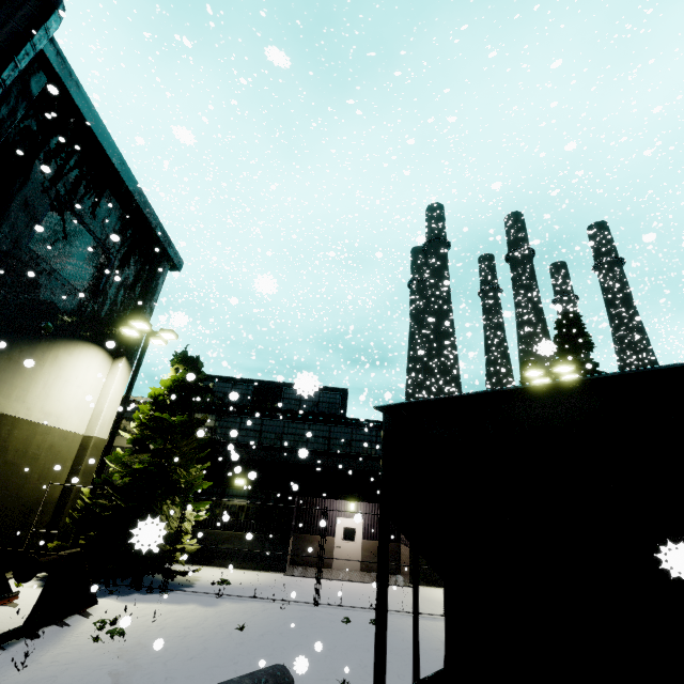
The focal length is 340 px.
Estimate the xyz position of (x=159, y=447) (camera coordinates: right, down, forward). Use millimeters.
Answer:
(-8209, 4742, 15406)

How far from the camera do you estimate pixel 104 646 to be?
7.70 m

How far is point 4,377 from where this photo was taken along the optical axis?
37.1 ft

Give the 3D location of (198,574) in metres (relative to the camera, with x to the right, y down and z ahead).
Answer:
(-6.22, 10.06, 14.80)

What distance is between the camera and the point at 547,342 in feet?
10.6

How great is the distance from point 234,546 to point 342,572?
5730 mm

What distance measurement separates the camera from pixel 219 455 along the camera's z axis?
1852 cm

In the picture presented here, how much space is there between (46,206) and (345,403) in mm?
17825

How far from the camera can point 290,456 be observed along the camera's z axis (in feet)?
61.4

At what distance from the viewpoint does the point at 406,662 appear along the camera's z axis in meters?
8.33

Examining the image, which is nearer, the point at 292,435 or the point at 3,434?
the point at 3,434

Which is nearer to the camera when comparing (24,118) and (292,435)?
(24,118)

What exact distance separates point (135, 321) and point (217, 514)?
10406 millimetres

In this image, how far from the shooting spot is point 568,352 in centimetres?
2844

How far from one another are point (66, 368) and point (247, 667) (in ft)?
41.7

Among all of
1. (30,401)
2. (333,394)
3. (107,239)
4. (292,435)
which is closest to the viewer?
(30,401)

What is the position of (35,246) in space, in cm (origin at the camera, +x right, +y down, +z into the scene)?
(-1083, -338, 1209)

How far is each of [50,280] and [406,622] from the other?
683 inches

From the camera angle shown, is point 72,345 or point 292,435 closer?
point 72,345

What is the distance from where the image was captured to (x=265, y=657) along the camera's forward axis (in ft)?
25.8

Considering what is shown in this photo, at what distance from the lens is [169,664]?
23.6ft

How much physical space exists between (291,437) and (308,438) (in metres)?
0.96

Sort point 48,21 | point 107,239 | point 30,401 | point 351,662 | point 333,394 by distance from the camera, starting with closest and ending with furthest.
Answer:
point 351,662
point 48,21
point 30,401
point 107,239
point 333,394
